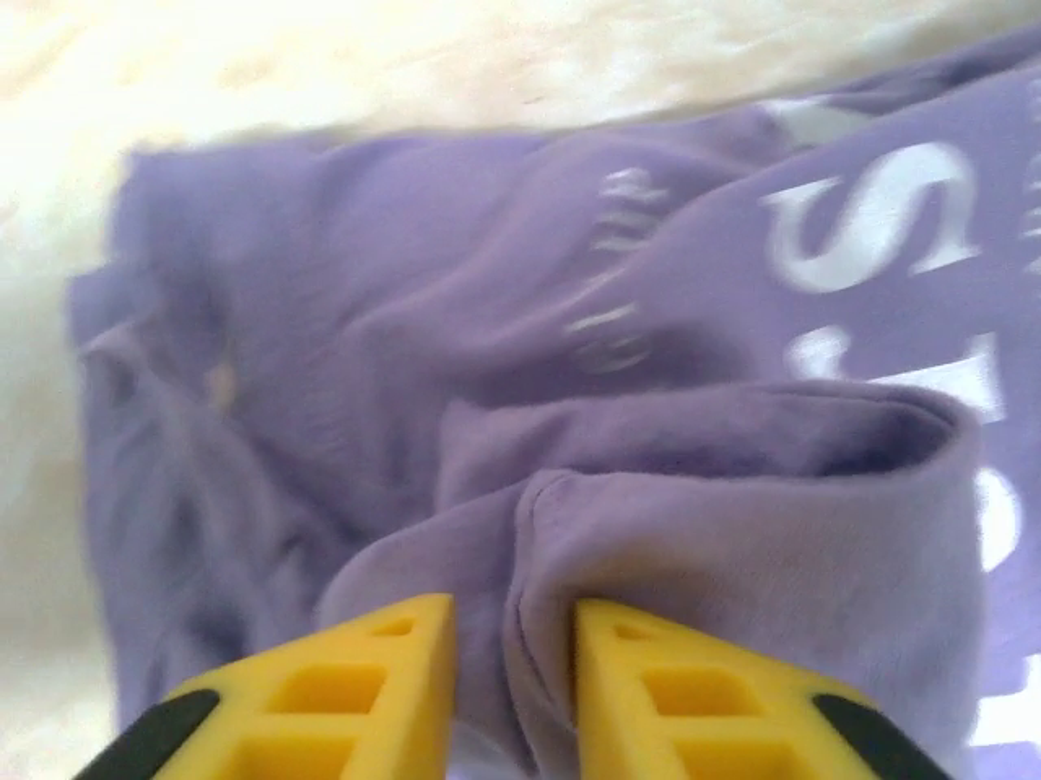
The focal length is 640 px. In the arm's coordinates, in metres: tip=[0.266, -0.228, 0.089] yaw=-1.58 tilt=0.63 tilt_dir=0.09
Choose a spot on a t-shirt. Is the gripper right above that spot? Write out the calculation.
T-shirt: pixel (327, 374)
Spot straight below the gripper: (515, 628)
Gap right in the picture: about -0.048 m
Gap up in the picture: about 0.049 m
Picture right, in the arm's axes = (cos(yaw), sin(yaw)) = (cos(-1.58), sin(-1.58)) = (-0.009, -1.000)
Picture up, in the arm's axes = (-sin(yaw), cos(yaw)) = (1.000, -0.009)
Move = gap right * picture right + gap up * picture up = -0.048 * (-0.009, -1.000) + 0.049 * (1.000, -0.009) = (0.049, 0.048) m
Target = tip + move = (0.266, -0.228) + (0.049, 0.048) = (0.315, -0.180) m
Distance to move = sqrt(0.049^2 + 0.048^2) = 0.069 m
Lined up (within 0.02 m)? 0.069 >= 0.02, so no
